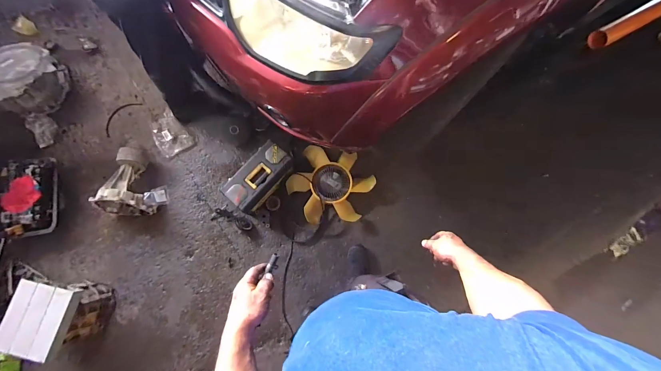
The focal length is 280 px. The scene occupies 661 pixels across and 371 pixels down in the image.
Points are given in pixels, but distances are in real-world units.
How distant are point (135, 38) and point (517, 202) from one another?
207.9 centimetres

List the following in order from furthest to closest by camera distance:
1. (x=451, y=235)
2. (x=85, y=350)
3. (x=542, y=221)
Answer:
(x=542, y=221) > (x=85, y=350) > (x=451, y=235)

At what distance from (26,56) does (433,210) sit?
7.395ft

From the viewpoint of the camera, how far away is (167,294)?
5.298 feet

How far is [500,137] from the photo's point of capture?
1701 mm

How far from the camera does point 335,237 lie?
5.114 ft

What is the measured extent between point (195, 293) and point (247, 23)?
1591 millimetres

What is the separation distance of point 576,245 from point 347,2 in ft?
5.741

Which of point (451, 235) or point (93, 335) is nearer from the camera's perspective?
point (451, 235)

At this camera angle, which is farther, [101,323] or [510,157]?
[510,157]

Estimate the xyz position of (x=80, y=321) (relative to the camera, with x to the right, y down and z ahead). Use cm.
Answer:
(-109.9, 59.8, 123.6)

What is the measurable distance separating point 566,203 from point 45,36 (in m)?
3.121

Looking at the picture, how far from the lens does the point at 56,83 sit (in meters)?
1.608

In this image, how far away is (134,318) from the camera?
1.512 metres

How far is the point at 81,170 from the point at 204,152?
2.008ft

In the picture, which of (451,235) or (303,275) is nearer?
(451,235)

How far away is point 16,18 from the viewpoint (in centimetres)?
172.0

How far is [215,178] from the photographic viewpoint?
5.749ft

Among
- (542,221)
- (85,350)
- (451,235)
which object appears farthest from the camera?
(542,221)

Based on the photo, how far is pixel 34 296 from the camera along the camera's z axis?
1145mm

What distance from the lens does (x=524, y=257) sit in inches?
65.40

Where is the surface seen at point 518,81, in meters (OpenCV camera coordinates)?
(1.044, -0.577, 1.564)

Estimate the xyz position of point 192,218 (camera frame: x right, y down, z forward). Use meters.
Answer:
(-0.835, 0.196, 1.695)
